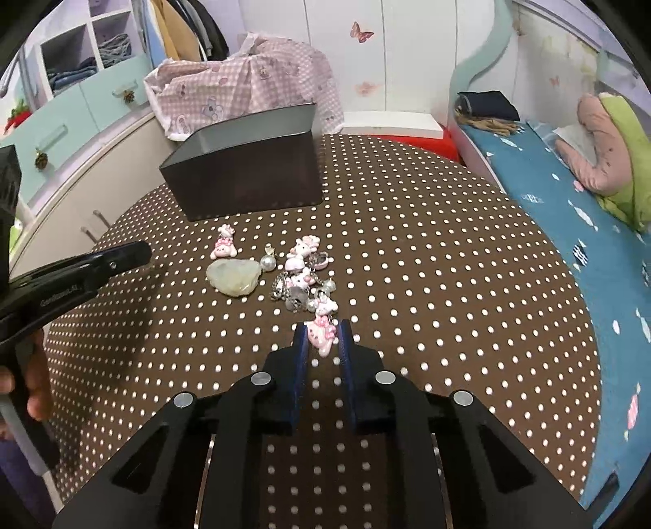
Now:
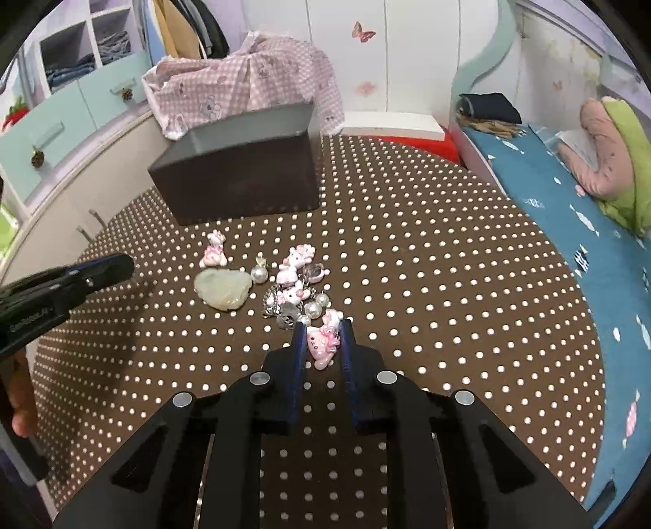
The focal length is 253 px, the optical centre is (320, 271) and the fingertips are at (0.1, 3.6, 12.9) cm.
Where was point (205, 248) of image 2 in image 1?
[215, 241]
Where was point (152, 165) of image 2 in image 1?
[163, 163]
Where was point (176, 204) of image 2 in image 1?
[185, 200]
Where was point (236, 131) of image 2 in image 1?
[240, 131]
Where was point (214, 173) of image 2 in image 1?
[222, 170]
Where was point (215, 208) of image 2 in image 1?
[222, 204]
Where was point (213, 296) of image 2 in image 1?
[225, 284]
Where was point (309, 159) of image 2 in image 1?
[313, 157]
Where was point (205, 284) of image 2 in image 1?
[216, 273]
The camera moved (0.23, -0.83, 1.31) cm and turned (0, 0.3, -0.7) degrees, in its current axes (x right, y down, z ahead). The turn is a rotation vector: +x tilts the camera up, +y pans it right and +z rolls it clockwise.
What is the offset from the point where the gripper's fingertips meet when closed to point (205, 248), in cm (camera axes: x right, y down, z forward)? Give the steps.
Match in image 1: (215, 241)
Lens distortion: small
Without the rotation = (215, 241) rotated by (0, -0.3, 0.7) degrees = (214, 240)
Shift in x = 214 - 205 = 9 px, too small to triangulate
Estimated depth ~ 19.3 cm
Right of the camera ~ -9.6 cm
Down from the camera ~ -1.9 cm
From the fingertips = (right, down, depth) - fingertips = (-9.6, -1.9, 19.3) - (0.1, 3.6, 12.9) = (-9.7, -5.5, 6.4) cm
Between the fingers? no
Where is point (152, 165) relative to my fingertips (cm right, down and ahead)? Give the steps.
Match in image 1: (163, 163)
Lens distortion: too large to triangulate
Estimated depth ~ 17.5 cm
Right of the camera ~ -15.2 cm
Down from the camera ~ -9.5 cm
From the fingertips = (right, down, depth) - fingertips = (-15.2, -9.5, 17.5) - (0.1, 3.6, 12.9) = (-15.3, -13.1, 4.6) cm
Between the fingers? no
